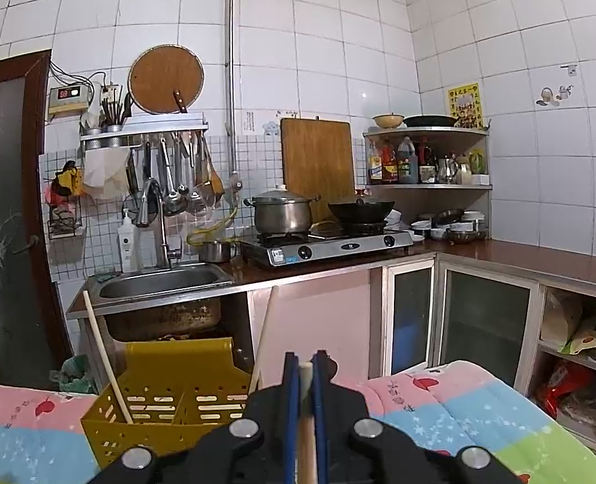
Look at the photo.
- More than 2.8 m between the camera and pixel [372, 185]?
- no
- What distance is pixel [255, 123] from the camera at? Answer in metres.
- 1.71 m
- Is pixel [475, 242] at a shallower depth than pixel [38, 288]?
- no
